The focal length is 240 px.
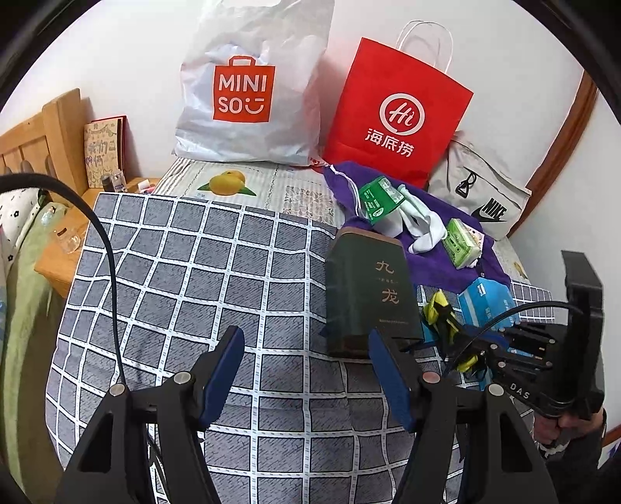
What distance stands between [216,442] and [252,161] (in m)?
0.390

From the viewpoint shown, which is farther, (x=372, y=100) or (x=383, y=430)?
(x=372, y=100)

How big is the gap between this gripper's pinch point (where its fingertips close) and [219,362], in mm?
59

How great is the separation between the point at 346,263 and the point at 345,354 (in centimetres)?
8.7

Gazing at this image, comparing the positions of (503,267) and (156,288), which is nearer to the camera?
(156,288)

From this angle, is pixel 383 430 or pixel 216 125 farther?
pixel 216 125

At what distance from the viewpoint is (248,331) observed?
0.213 m

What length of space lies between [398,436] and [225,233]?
0.945 ft

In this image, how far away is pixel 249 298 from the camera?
0.233 metres

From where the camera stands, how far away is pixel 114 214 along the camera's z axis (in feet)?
0.738

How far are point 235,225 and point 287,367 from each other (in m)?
0.168

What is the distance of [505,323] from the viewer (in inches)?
9.05

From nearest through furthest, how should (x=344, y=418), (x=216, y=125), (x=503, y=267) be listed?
(x=344, y=418) → (x=216, y=125) → (x=503, y=267)

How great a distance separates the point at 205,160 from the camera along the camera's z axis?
355 mm

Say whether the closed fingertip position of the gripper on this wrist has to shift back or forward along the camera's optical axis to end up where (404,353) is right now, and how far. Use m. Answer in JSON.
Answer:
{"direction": "back", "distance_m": 0.044}

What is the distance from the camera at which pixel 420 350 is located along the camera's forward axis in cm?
24.8

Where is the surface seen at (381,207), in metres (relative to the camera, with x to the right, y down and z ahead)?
(0.098, -0.082, 0.294)

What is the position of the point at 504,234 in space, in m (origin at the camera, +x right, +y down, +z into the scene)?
(0.560, -0.099, 0.496)

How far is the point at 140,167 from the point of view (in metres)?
0.527

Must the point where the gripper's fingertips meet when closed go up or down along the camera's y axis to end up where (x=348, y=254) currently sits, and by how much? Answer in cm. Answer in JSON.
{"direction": "up", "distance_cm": 4.9}

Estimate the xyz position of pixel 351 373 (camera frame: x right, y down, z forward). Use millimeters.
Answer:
(44, 101, 213)

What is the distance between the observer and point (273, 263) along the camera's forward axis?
0.861 feet

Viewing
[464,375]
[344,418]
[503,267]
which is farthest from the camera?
[503,267]

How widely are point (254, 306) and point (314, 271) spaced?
77 mm

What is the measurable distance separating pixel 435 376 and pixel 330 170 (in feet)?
1.299

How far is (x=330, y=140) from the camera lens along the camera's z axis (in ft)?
1.362

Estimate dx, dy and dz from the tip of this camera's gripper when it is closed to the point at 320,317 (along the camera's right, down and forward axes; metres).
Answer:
(0.015, 0.013, 0.107)
